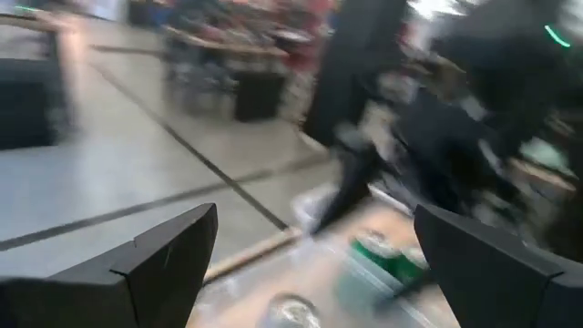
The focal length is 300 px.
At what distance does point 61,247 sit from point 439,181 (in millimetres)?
1789

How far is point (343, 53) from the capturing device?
2966mm

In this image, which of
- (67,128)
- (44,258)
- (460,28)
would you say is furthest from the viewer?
(67,128)

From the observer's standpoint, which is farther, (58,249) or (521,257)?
(58,249)

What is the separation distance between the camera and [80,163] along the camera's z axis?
6.809 feet

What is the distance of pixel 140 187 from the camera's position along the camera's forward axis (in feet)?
6.59

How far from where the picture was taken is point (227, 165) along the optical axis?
8.546ft

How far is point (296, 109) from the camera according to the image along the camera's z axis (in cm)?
444.7

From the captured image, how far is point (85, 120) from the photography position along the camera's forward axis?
2650 millimetres

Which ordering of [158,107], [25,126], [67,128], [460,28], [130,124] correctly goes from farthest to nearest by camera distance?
[158,107], [130,124], [67,128], [25,126], [460,28]

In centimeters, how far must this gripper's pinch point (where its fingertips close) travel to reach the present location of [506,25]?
16.6

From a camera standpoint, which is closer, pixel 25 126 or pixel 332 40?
pixel 25 126

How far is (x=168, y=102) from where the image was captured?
3617 mm

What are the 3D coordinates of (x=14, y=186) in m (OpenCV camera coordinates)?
(-1.661, 0.117, 1.736)

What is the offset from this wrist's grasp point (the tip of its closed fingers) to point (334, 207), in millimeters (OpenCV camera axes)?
(26, 16, 146)

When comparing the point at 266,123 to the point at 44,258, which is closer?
the point at 44,258

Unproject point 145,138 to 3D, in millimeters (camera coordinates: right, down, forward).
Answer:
(-1341, -259, 2659)

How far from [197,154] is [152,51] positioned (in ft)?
10.16

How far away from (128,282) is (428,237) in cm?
8.7

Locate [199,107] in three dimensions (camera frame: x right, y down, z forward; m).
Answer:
(-1.167, -0.743, 3.677)

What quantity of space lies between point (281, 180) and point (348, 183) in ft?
7.64

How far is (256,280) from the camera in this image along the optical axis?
0.32 m

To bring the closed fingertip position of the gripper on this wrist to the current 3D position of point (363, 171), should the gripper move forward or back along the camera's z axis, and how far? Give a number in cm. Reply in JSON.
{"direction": "forward", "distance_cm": 14.7}

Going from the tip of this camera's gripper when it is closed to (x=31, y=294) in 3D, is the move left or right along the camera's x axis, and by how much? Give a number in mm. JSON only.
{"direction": "left", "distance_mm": 45}

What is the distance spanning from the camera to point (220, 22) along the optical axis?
3.54m

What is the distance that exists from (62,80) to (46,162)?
0.67 meters

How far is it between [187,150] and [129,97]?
4.606 feet
